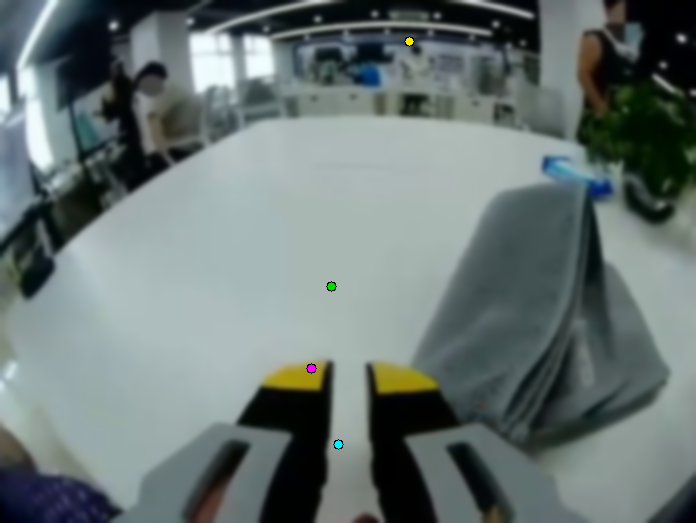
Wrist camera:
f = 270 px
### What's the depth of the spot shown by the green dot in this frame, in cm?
approx. 25.3 centimetres

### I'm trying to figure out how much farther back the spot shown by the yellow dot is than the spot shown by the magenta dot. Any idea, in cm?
approx. 437.1 centimetres

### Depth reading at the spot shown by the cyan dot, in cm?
approx. 14.0 centimetres

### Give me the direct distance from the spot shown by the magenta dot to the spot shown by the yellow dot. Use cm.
approx. 665.5 centimetres

